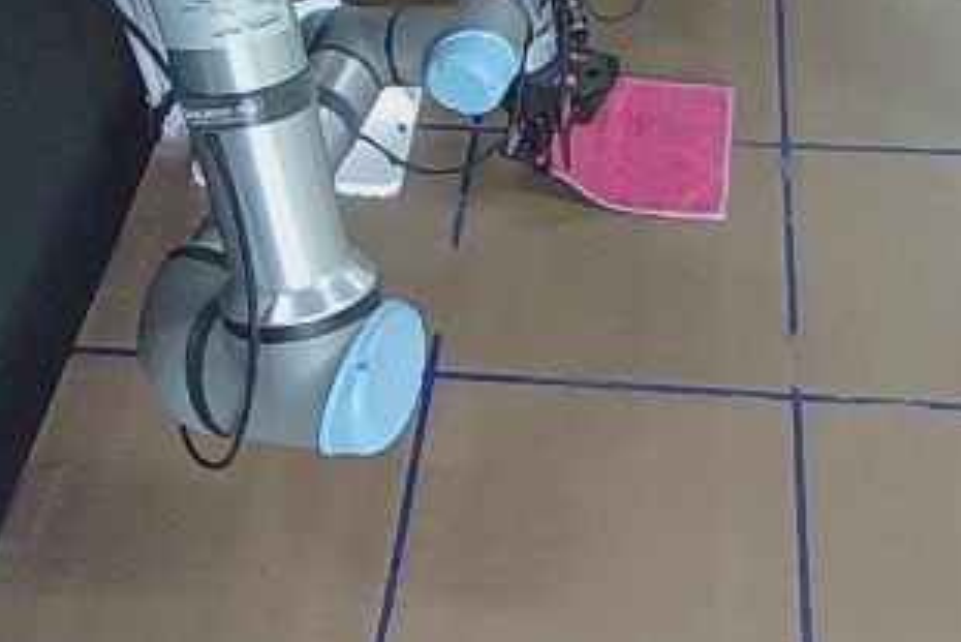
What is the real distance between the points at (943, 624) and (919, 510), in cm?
12.6
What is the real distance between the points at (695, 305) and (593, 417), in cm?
19.3
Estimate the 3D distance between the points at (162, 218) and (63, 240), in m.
0.15
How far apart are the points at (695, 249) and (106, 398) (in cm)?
68.2
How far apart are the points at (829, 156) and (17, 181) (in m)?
0.96
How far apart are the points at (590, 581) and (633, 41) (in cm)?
83.0
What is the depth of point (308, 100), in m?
0.74
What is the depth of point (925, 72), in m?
1.55
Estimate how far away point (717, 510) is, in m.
1.16
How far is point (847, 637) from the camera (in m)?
1.08
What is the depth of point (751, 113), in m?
1.50
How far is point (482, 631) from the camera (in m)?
1.08
